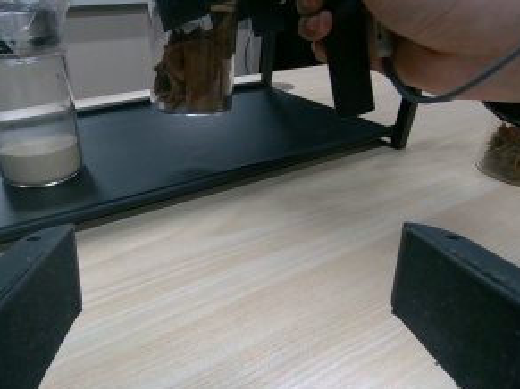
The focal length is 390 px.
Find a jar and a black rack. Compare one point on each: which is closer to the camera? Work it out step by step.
Jar: pixel (193, 25), depth ≈ 25.9 cm
Black rack: pixel (159, 156), depth ≈ 30.7 cm
Comparison: 25.9 < 30.7
Closer to the camera: jar
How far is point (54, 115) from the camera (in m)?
0.245
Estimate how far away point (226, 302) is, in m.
0.184
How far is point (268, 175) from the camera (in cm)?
29.8
